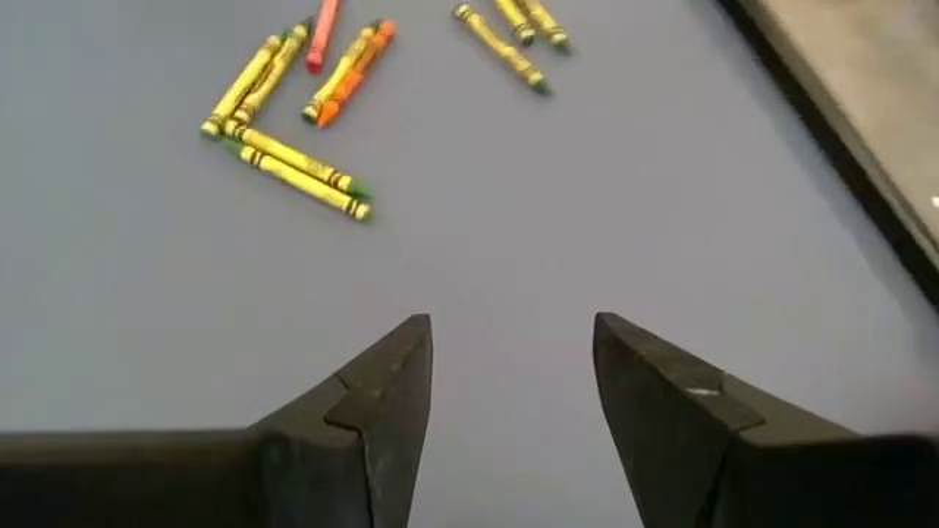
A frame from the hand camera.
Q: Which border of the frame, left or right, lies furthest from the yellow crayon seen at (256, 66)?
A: Right
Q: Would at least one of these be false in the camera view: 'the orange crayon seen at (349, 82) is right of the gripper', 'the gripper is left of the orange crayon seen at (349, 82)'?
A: Yes
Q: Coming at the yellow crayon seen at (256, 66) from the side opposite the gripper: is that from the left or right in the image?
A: Left
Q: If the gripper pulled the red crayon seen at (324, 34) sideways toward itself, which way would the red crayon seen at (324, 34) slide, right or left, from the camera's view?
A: Right
